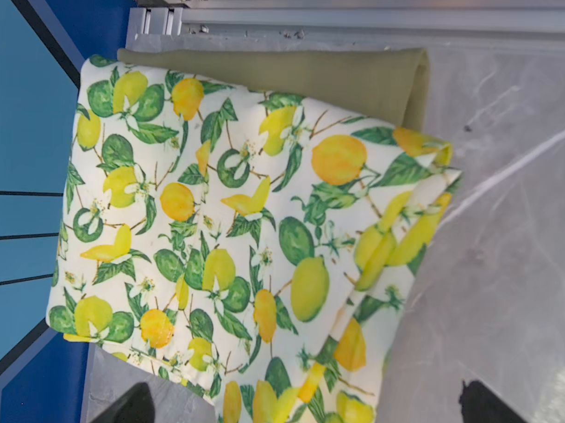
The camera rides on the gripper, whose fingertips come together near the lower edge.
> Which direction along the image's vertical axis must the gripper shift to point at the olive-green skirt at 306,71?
Up.
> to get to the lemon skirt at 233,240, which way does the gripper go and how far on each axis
Left by 1.6 inches, up by 0.2 inches and forward by 3.3 inches.
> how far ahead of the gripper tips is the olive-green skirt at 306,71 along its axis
4.9 inches.
